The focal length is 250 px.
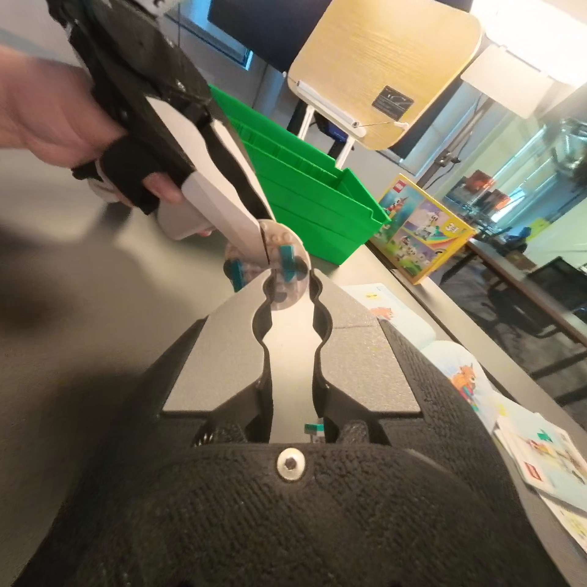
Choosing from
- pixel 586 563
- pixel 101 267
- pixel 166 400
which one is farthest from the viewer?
pixel 586 563

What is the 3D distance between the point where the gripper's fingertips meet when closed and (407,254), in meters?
0.45

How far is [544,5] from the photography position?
334 mm

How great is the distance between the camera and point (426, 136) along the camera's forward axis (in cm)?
398.2

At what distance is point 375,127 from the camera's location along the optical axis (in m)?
0.47

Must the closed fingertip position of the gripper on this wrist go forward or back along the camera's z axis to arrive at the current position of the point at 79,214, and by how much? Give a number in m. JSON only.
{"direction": "forward", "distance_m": 0.067}

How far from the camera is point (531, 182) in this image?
16.092 ft

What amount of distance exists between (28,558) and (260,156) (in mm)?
315

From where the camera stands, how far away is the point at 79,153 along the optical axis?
0.515ft

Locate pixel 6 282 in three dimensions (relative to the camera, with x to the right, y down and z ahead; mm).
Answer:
(-181, -7, 155)

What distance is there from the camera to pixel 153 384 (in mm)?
71

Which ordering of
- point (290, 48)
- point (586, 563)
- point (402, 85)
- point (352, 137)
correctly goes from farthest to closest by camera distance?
point (290, 48), point (352, 137), point (402, 85), point (586, 563)

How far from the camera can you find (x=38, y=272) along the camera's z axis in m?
0.17

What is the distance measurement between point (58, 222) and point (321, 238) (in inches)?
11.20

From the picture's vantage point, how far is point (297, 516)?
0.142 ft

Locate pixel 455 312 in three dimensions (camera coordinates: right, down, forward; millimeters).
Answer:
(349, 41, 532)

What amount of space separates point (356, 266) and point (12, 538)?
435 millimetres

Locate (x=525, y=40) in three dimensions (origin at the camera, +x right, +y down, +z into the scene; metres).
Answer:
(0.420, -0.458, 0.447)

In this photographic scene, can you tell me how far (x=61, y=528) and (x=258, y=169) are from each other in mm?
302

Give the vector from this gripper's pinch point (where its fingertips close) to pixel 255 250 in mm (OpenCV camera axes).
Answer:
(-23, -13, -2)

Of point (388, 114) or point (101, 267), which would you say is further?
point (388, 114)

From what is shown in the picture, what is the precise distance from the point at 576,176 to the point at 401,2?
6.73 m

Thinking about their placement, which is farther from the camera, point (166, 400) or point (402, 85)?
point (402, 85)

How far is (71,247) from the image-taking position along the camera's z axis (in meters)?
0.19

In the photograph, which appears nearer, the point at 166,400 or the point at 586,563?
the point at 166,400

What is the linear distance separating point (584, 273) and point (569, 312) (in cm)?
60.7

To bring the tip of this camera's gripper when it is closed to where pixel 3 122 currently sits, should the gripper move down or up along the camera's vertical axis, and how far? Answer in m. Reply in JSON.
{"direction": "up", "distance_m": 0.084}
